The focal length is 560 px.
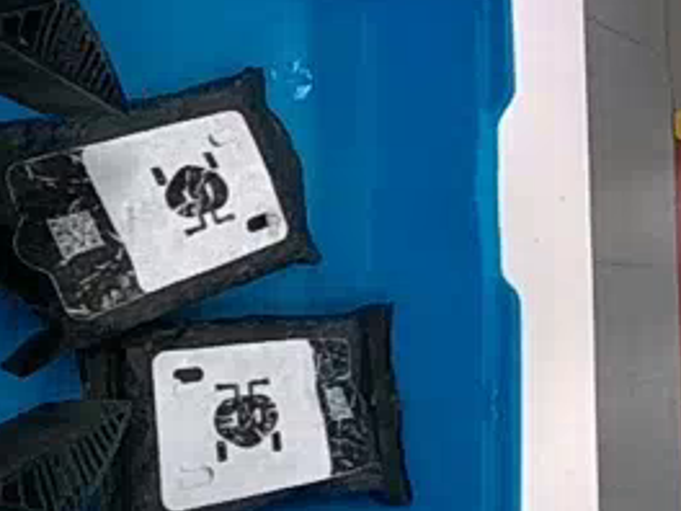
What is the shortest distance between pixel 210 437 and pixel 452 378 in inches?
4.28

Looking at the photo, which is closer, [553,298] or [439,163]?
[439,163]

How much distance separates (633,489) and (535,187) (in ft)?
6.02

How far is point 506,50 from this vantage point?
0.826 feet

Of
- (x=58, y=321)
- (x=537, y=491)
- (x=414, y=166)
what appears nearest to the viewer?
(x=58, y=321)

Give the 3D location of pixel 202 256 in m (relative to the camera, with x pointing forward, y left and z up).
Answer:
(0.206, 0.051, 0.000)

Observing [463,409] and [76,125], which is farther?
[463,409]

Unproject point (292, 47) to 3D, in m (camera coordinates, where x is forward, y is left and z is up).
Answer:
(0.291, 0.025, 0.108)

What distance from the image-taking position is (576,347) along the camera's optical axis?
0.40 metres

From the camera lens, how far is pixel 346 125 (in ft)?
0.97

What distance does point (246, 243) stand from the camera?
0.22 m

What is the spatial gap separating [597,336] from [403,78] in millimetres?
1664

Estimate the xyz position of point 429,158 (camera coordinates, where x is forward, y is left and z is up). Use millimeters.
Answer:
(267, -42, 46)

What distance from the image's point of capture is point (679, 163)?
7.032ft

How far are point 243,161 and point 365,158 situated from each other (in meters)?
0.09

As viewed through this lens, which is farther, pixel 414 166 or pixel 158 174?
pixel 414 166

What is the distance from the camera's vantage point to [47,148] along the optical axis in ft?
0.60

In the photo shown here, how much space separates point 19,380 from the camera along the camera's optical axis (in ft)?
0.70

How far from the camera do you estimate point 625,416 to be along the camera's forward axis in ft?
5.93

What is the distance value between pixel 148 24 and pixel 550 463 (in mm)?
353

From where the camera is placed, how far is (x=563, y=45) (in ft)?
1.34

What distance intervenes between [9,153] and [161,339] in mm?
80

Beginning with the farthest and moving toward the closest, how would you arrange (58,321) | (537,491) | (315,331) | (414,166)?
(537,491) → (414,166) → (315,331) → (58,321)
